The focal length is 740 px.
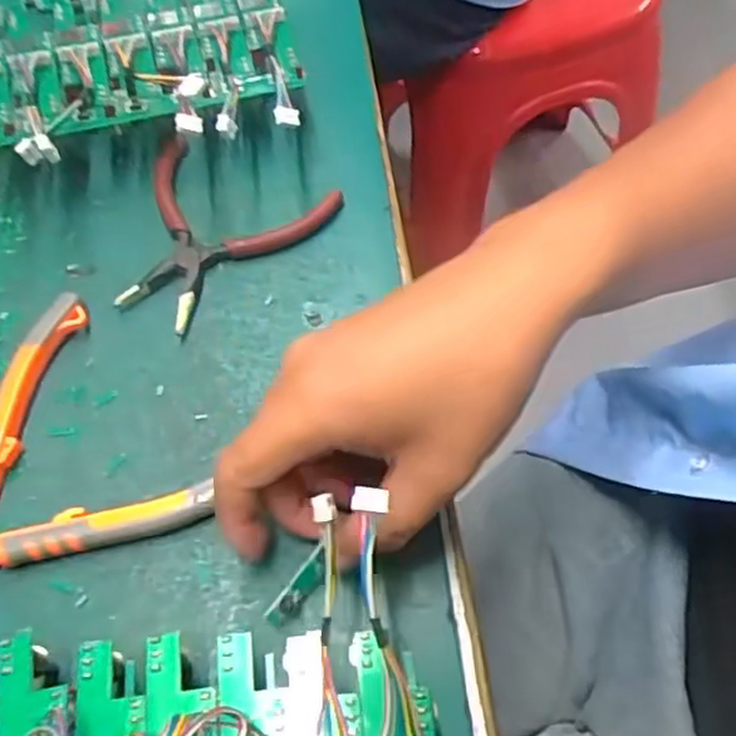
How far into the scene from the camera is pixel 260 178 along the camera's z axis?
41.3 cm

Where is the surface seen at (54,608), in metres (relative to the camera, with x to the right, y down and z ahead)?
(-0.132, 0.101, 0.311)

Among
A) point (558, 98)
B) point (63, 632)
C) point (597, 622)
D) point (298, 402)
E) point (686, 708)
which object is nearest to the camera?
point (298, 402)

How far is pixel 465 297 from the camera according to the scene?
0.269 m

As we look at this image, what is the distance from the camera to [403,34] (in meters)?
0.778

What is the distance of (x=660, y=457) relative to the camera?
357mm

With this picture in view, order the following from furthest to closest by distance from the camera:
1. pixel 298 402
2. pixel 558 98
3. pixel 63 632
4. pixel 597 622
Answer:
pixel 558 98 → pixel 597 622 → pixel 63 632 → pixel 298 402

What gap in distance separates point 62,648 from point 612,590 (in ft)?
0.880

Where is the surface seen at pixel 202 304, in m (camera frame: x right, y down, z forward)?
(-0.085, -0.032, 0.379)

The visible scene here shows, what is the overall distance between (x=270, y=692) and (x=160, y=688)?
39mm

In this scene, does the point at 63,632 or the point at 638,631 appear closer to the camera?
the point at 63,632

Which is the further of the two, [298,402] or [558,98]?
[558,98]

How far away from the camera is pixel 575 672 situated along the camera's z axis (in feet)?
1.332

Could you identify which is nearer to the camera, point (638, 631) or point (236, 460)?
point (236, 460)

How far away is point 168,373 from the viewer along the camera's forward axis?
360 millimetres

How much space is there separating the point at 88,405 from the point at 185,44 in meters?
0.207

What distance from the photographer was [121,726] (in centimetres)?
25.2

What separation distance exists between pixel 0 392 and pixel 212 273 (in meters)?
0.117

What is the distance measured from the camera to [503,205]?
1340 millimetres

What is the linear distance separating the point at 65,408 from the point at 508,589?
253mm

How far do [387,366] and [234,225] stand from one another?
0.189 metres

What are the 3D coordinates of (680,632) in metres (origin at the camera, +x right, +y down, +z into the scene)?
(0.151, 0.128, 0.359)

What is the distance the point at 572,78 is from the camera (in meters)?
0.862
